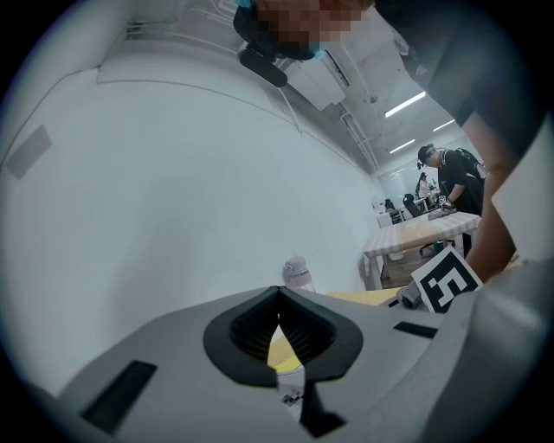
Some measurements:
- more distant of pixel <330, 128> / pixel <347, 141>: pixel <347, 141>
- pixel <304, 116> range from camera (metres): 1.7
- depth excess of pixel <346, 138> over pixel <379, 260> (metres): 1.4
